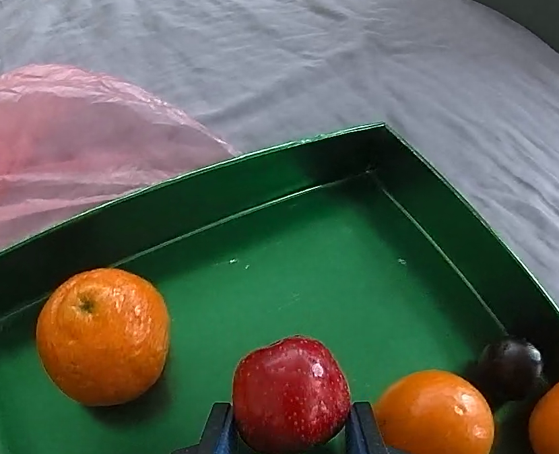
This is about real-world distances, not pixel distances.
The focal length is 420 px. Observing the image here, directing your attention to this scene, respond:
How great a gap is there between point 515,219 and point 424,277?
7.9 cm

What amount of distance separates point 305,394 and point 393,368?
0.062 m

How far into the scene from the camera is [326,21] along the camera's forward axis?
34.1 cm

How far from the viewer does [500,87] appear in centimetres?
30.5

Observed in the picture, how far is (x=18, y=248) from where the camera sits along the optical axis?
0.424 ft

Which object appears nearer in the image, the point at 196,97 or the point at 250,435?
the point at 250,435

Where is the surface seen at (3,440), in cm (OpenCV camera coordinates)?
(-10.1, 7.0, 10.9)

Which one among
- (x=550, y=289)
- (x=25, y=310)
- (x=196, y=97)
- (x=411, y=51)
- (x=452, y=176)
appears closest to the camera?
(x=25, y=310)

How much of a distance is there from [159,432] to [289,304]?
7.0 centimetres

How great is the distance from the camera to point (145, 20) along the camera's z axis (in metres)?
0.326

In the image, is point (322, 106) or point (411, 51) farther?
point (411, 51)

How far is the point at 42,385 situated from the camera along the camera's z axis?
0.126 m

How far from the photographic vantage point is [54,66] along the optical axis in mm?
208

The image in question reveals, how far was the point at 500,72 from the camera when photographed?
32.6cm

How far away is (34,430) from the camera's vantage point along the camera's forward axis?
4.50 inches

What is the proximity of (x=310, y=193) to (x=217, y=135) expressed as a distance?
6.2 cm

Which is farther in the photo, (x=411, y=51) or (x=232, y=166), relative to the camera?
(x=411, y=51)

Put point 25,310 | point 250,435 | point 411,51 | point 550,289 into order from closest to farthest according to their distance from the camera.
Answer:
point 250,435 → point 25,310 → point 550,289 → point 411,51

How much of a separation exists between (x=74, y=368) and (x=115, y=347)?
0.58 inches

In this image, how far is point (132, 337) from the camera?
11.4cm

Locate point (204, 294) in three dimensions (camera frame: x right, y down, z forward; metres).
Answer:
(-0.030, 0.026, 0.159)

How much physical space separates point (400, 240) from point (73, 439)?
163 millimetres

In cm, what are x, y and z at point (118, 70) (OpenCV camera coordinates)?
(-11.3, -11.6, 26.6)
